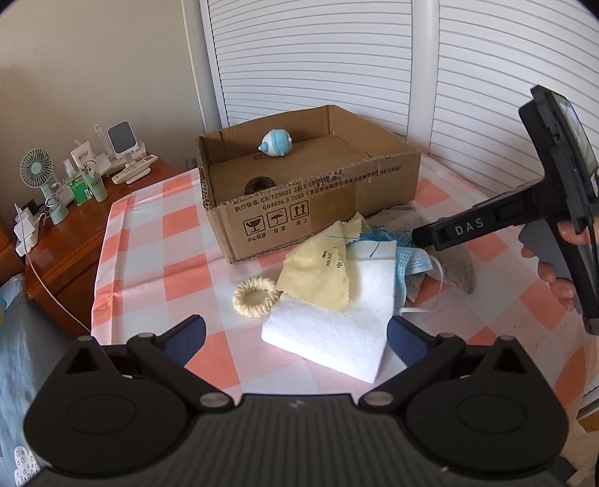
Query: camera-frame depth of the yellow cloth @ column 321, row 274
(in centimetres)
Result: about 21.5 cm
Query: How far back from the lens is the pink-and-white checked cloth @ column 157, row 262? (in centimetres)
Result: about 30.6 cm
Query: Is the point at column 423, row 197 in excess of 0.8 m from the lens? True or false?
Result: false
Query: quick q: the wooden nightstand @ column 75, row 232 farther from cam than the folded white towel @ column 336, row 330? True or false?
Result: true
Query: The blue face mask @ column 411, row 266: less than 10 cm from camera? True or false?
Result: false
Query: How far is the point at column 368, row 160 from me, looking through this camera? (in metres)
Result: about 0.268 m
